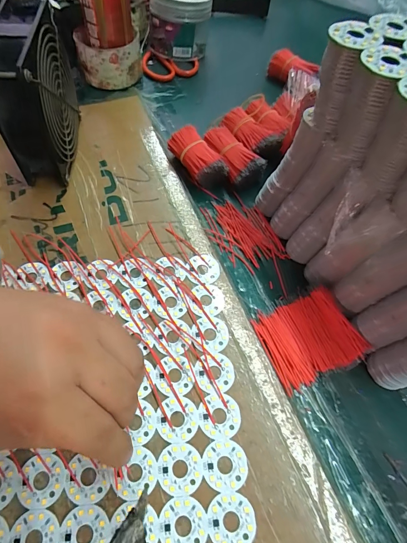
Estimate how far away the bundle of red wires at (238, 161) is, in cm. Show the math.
Edges: (216, 126), (252, 183)
True size: about 7.4 cm
Size in pixels = sqrt((252 - 216)^2 + (183 - 126)^2) = 67 px
Focal length: about 310 px
Depth = focal length * true size / size in pixels = 310 * 7.4 / 67 = 34.2 cm
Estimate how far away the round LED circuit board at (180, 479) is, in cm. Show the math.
Edges: (179, 443), (179, 496)
True size: about 3.6 cm
Size in pixels = 496 - 443 = 53 px
Depth = focal length * true size / size in pixels = 310 * 3.6 / 53 = 21.1 cm
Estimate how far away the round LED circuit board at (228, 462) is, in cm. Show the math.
Edges: (225, 440), (225, 491)
True size: about 3.5 cm
Size in pixels = 491 - 440 = 51 px
Depth = focal length * true size / size in pixels = 310 * 3.5 / 51 = 21.3 cm
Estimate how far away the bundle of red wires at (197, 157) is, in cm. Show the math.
Edges: (177, 131), (219, 184)
True size: about 7.3 cm
Size in pixels = sqrt((219 - 177)^2 + (184 - 131)^2) = 68 px
Depth = focal length * true size / size in pixels = 310 * 7.3 / 68 = 33.3 cm
